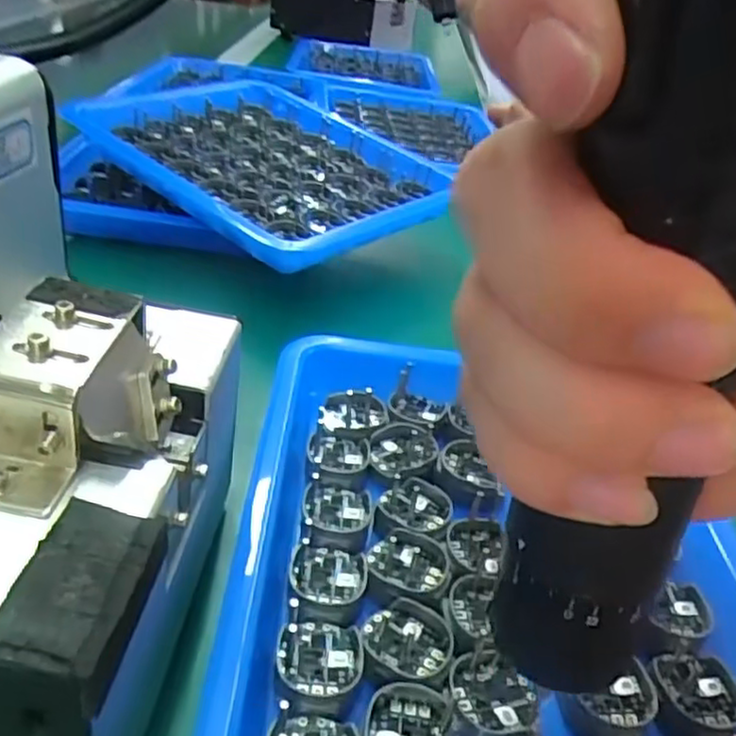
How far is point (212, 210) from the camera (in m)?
0.440
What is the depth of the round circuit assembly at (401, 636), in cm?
21.4
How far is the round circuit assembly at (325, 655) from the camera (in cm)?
20.5
